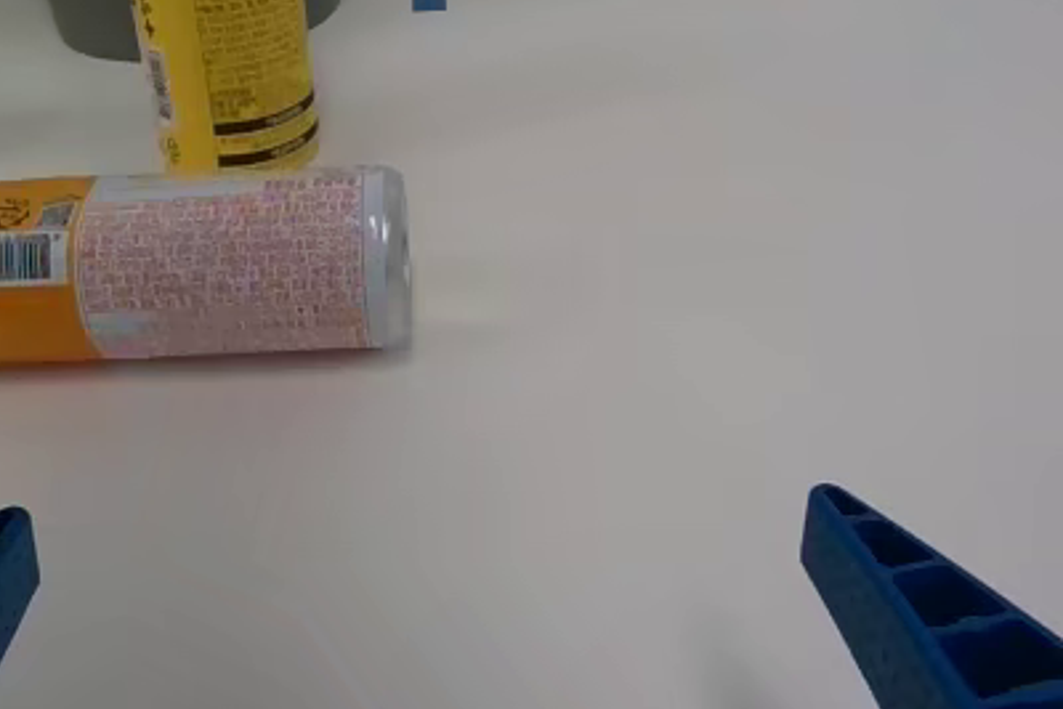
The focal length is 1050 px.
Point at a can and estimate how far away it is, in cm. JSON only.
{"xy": [306, 261], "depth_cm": 27.6}
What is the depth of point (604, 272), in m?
0.336
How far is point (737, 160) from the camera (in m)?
0.400
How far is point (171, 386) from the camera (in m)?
0.297
